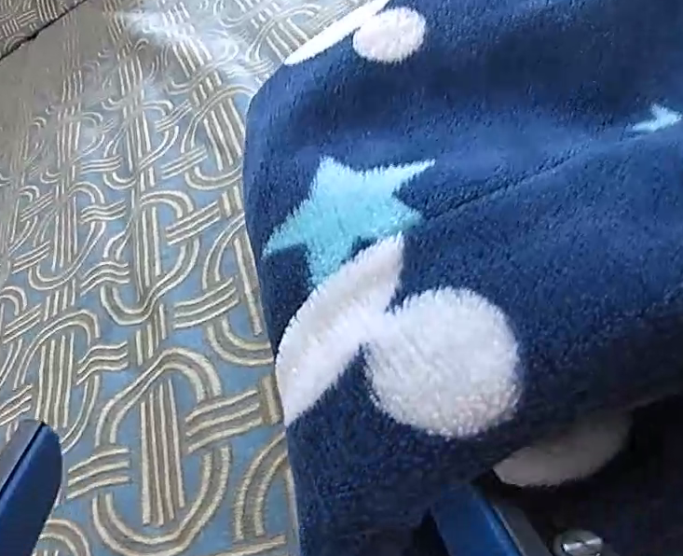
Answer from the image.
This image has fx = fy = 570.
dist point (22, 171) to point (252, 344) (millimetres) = 328
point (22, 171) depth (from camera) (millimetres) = 425
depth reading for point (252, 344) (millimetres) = 223
